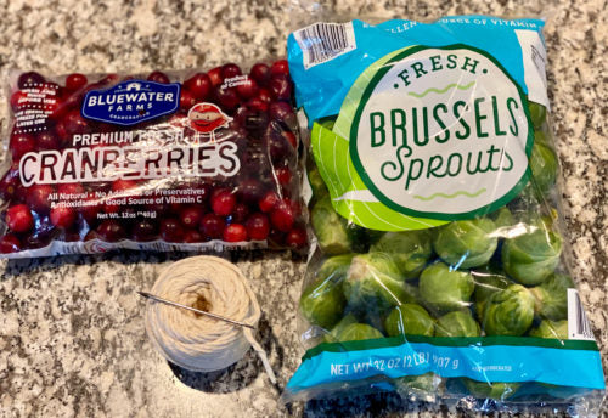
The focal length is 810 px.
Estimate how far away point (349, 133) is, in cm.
54.1
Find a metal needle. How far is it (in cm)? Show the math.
Location: (193, 309)
Opposite edges: (138, 292), (254, 328)
Span in the image = √((254 - 138)² + (328 - 292)²) = 121 px
Physical span ≈ 7.9 cm
Distance from the camera = focal length · physical span / span in the image = 810 · 7.9 / 121 = 52.9 cm
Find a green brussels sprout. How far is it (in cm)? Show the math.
Location: (376, 283)
Opposite edges: (347, 274), (415, 295)
Span in the image = √((415 - 347)² + (295 - 274)²) = 71 px
Physical span ≈ 4.5 cm
Distance from the camera = focal length · physical span / span in the image = 810 · 4.5 / 71 = 51.3 cm
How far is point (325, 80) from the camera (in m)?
0.563
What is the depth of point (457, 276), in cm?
50.7
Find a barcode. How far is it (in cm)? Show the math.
Location: (325, 41)
Opposite edges: (300, 47), (354, 34)
Span in the image = √((354 - 300)² + (47 - 34)²) = 56 px
Physical span ≈ 3.9 cm
Distance from the camera = focal length · physical span / span in the image = 810 · 3.9 / 56 = 56.4 cm
